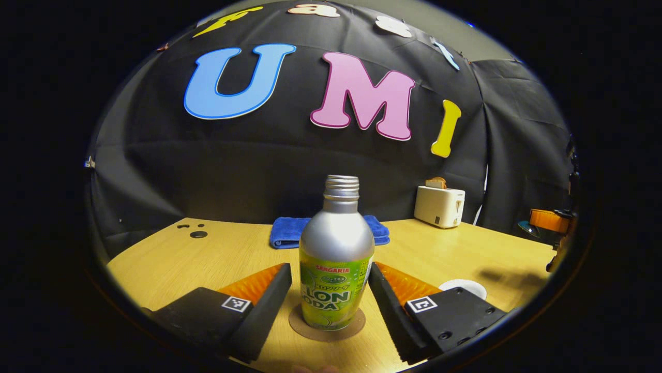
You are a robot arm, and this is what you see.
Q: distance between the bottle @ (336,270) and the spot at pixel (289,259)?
0.248 metres
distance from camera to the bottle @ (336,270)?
Looks like 0.103 metres.
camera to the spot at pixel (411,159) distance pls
Around 0.547 metres.
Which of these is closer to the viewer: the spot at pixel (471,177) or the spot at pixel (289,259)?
It's the spot at pixel (289,259).
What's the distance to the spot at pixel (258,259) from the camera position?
I'd estimate 0.291 metres.
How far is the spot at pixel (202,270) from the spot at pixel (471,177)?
Approximately 1.089 metres.
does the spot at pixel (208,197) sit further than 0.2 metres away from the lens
Yes
